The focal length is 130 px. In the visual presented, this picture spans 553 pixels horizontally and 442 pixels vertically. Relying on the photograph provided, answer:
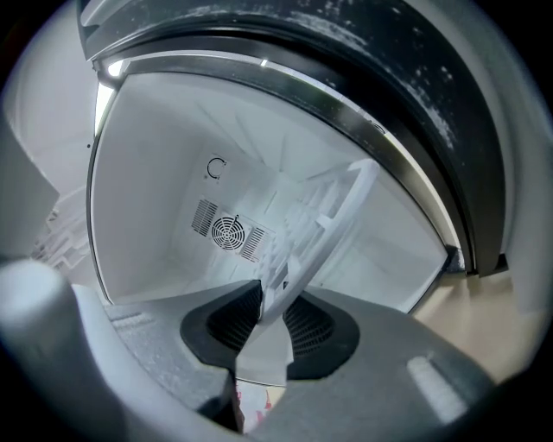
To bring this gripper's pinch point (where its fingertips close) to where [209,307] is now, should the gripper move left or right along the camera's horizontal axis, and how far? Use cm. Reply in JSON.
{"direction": "left", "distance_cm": 2.8}

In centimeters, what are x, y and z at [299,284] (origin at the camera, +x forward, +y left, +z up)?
(7.6, -1.5, -4.2)

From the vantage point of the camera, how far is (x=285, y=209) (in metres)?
0.289

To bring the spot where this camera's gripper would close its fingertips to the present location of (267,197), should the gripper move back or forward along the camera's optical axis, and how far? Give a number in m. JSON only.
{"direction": "forward", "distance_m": 0.176}

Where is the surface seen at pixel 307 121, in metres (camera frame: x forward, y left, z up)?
(0.063, -0.018, 0.055)

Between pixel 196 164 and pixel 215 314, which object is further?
pixel 196 164

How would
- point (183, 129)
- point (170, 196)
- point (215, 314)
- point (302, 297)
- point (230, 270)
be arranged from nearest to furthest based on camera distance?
point (215, 314) → point (302, 297) → point (183, 129) → point (170, 196) → point (230, 270)

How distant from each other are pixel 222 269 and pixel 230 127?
33.1 centimetres

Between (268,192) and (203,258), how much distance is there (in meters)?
0.248

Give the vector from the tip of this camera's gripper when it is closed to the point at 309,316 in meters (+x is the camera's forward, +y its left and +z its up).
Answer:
(-0.036, -0.029, -0.010)

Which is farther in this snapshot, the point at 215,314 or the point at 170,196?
the point at 170,196

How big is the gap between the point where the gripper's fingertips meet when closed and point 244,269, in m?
0.249

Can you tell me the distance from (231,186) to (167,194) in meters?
0.138

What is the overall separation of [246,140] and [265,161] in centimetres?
7.5

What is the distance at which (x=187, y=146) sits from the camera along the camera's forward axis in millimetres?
208

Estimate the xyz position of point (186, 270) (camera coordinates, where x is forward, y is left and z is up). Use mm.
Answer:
(323, 260, -152)

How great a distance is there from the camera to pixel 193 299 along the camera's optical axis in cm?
6.3

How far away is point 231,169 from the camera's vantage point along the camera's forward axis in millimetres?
267

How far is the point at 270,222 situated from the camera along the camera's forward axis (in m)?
0.297

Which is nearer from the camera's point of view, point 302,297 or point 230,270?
point 302,297

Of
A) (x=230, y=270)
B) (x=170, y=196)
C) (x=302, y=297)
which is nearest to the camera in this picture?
(x=302, y=297)

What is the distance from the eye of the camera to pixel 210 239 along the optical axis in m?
0.308

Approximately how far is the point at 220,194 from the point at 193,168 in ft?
0.296

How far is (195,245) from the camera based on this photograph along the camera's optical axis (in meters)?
0.313

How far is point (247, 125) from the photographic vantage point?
98 mm

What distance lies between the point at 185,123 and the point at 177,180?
0.401 feet

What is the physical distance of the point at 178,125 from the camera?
6.14 inches
